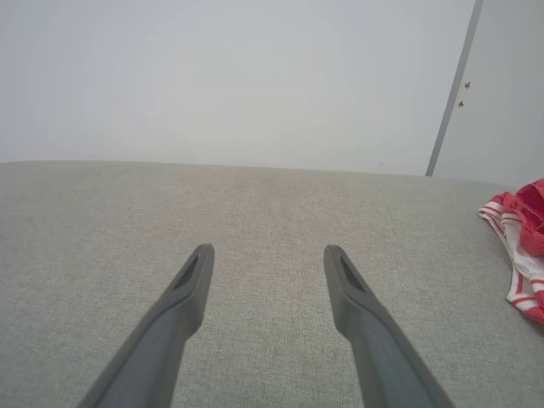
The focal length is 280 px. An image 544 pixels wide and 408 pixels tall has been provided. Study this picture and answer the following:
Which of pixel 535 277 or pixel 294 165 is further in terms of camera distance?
pixel 294 165

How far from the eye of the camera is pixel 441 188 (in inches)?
15.99

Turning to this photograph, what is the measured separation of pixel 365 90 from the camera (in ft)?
1.875

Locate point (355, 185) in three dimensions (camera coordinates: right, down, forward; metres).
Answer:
(0.120, -0.027, 0.405)

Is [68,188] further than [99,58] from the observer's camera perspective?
No

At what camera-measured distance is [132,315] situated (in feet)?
0.720

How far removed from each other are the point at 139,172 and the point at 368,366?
46.2 cm

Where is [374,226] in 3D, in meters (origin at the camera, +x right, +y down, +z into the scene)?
(0.113, 0.025, 0.311)

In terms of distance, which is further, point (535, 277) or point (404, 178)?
point (404, 178)

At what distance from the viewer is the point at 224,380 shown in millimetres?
182

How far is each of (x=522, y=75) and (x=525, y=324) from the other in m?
0.639

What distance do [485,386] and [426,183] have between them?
0.302 m

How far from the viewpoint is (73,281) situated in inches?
9.77

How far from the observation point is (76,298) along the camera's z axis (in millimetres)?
233

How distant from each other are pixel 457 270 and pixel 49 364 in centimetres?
34.0

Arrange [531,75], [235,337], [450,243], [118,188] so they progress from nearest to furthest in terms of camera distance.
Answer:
[235,337] → [450,243] → [118,188] → [531,75]

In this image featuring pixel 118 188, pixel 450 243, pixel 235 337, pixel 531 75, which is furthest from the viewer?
pixel 531 75

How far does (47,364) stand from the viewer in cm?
19.1

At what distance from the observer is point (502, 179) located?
70.3cm

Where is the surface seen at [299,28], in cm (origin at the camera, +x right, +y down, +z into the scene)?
(5.3, -33.8, 53.4)

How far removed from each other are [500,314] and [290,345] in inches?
6.53

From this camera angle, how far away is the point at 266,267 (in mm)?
259

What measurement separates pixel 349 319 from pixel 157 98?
0.686 meters
